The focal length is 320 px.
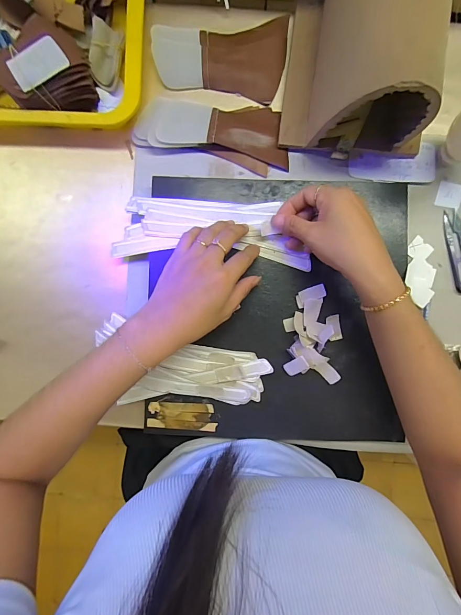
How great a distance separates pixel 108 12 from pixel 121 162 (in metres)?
0.167

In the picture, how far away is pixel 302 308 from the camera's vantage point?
364 mm

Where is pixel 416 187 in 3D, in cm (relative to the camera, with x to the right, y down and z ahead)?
(23.0, -14.9, 39.0)

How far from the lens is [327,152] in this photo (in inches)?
15.18

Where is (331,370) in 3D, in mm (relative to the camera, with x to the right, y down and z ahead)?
(117, 72, 363)

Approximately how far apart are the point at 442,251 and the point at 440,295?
5.4cm

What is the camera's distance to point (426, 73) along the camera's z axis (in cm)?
29.2

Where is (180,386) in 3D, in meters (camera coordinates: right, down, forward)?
(-0.058, 0.091, 0.362)

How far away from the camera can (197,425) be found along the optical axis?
37.3 centimetres

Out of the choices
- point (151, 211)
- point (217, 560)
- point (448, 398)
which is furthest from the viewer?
point (151, 211)

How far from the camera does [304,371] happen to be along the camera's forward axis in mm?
367

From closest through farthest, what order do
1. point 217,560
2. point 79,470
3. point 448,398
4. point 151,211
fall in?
point 217,560, point 448,398, point 151,211, point 79,470

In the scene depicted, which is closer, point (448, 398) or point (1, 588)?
point (1, 588)

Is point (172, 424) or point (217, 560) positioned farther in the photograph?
point (172, 424)

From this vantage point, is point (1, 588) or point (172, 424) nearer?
point (1, 588)

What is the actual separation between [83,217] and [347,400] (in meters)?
0.393

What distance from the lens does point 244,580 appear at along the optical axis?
182 millimetres

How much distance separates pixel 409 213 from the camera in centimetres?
38.8

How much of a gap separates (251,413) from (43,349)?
275 millimetres

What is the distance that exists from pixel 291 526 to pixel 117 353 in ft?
0.632

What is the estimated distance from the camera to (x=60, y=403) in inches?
10.94

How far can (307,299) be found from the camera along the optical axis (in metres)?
0.364

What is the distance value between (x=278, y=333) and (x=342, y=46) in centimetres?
32.6
